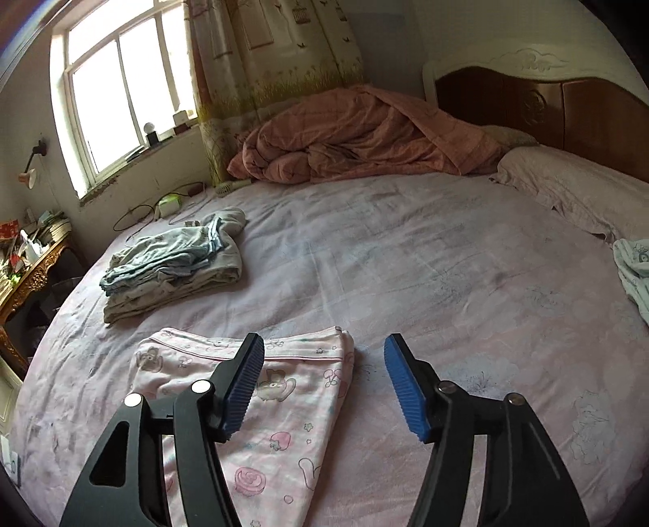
[request] Depth check: is point (x=219, y=91) in front of the pink pants seen at (x=259, y=410) from the camera's point of view?
[reply] Nope
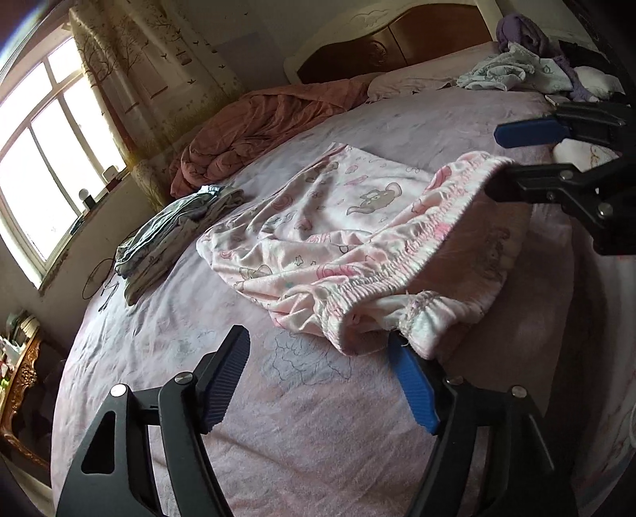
[request] Depth check: is point (x=485, y=112) in front of the elastic waistband seen at (x=397, y=278) from the camera's point of view?
[reply] Nope
